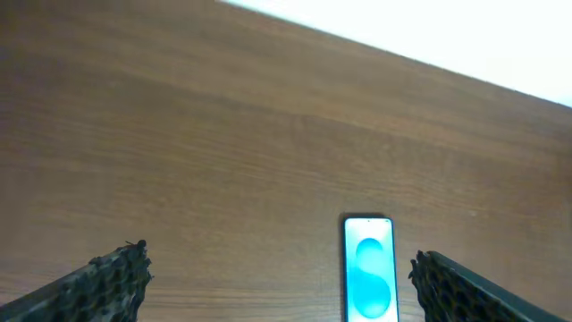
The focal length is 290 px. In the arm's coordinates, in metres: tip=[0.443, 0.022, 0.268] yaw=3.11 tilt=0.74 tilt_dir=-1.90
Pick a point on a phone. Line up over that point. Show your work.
Phone: at (368, 246)
Where the gripper would land: (227, 242)
Error right in the picture ≈ 0.191 m
Error up in the picture ≈ -0.005 m
Picture right, in the arm's axes = (cos(yaw), sin(yaw)) = (cos(3.11), sin(3.11)) = (-1.000, 0.032)
Picture up, in the arm's axes = (-sin(yaw), cos(yaw)) = (-0.032, -1.000)
Move = error right × picture right + error up × picture up = 0.191 × (-1.000, 0.032) + (-0.005) × (-0.032, -1.000) = (-0.191, 0.011) m
New position = tip + move = (0.443, 0.022) + (-0.191, 0.011) = (0.252, 0.033) m
Length of the move = √((-0.191)² + 0.011²) = 0.191 m
Lined up to begin with (within 0.02 m)? 0.191 ≥ 0.02, so no
